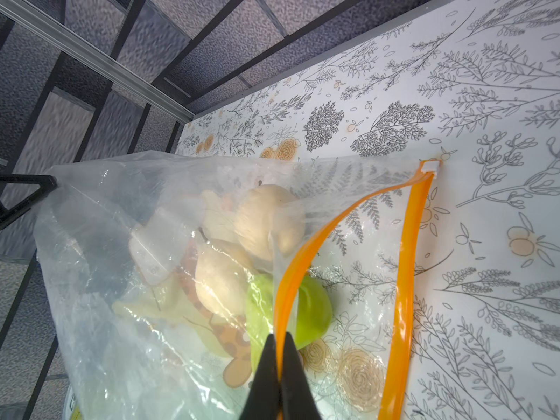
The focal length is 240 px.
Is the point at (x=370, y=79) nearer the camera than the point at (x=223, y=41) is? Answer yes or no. Yes.
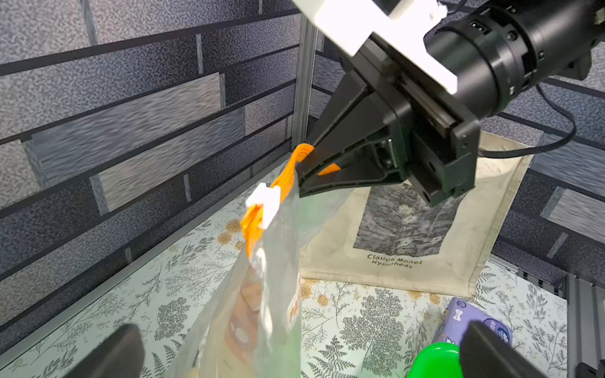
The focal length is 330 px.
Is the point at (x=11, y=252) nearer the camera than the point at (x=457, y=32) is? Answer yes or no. No.
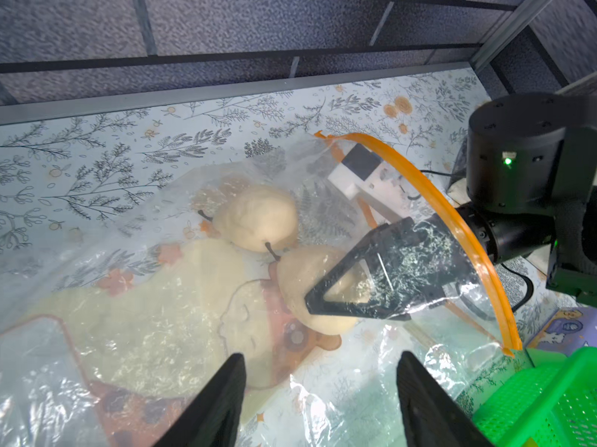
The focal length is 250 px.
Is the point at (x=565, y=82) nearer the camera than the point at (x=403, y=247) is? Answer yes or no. No.
